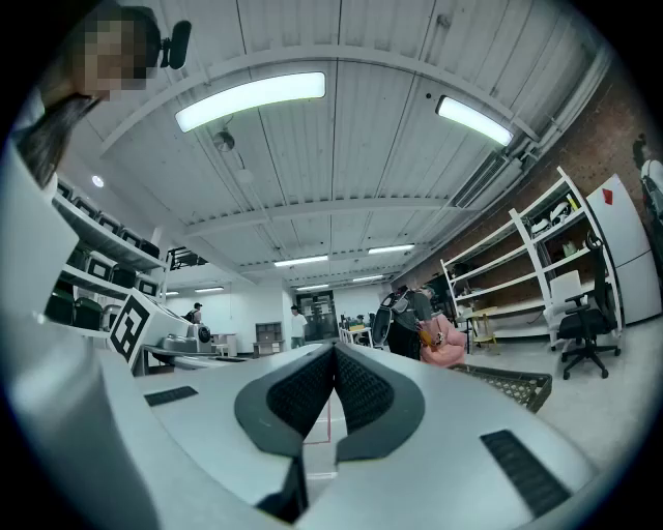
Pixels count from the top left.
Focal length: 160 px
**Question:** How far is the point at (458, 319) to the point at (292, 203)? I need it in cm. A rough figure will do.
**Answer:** 402 centimetres

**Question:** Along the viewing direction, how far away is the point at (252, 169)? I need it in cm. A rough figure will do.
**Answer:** 169 centimetres

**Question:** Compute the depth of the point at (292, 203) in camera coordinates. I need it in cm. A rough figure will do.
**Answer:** 243 centimetres

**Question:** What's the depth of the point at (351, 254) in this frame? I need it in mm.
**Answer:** 4472 millimetres

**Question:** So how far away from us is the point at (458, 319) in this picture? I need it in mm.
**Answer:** 2730 millimetres

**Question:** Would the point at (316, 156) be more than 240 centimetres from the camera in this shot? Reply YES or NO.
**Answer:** NO

